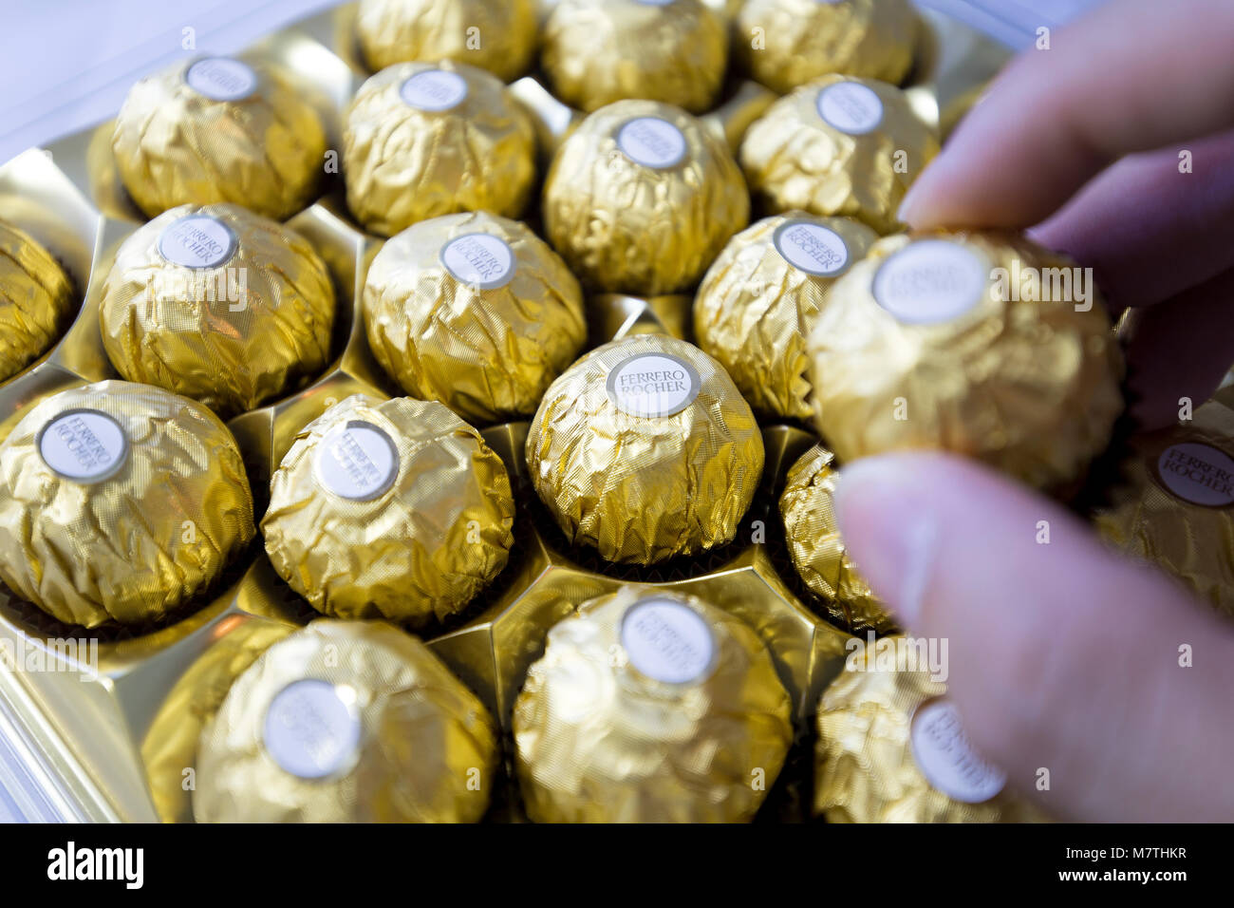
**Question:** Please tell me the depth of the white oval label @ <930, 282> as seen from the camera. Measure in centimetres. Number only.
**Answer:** 13.3

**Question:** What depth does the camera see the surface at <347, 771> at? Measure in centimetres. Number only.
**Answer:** 14.8

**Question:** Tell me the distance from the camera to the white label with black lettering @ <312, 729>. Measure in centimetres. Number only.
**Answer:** 15.1

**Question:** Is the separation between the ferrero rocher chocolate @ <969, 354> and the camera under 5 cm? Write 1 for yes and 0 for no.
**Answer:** 0

